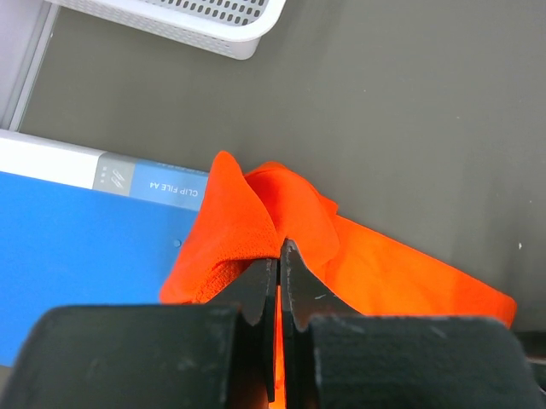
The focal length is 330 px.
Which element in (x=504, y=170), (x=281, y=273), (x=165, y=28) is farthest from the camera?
(x=504, y=170)

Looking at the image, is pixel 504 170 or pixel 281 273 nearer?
pixel 281 273

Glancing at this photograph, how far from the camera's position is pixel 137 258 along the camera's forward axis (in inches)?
13.87

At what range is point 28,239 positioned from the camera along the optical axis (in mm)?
357

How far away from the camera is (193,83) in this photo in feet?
1.288

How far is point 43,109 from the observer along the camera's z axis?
1.285 feet

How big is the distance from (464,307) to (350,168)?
19.1cm

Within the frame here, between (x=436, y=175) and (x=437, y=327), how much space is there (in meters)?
0.382

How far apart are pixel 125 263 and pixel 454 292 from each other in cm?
35.1

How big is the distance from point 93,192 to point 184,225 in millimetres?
107

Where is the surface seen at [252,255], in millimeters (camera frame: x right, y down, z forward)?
(-9, 19, 124)

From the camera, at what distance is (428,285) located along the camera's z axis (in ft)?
1.161

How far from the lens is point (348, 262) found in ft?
1.158

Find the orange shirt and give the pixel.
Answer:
[229,222]

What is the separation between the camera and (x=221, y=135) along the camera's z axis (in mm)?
383

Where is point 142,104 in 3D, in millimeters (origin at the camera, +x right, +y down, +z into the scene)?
(-158, -119, 390)

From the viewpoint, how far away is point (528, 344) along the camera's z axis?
0.320 metres

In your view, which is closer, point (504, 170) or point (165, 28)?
point (165, 28)
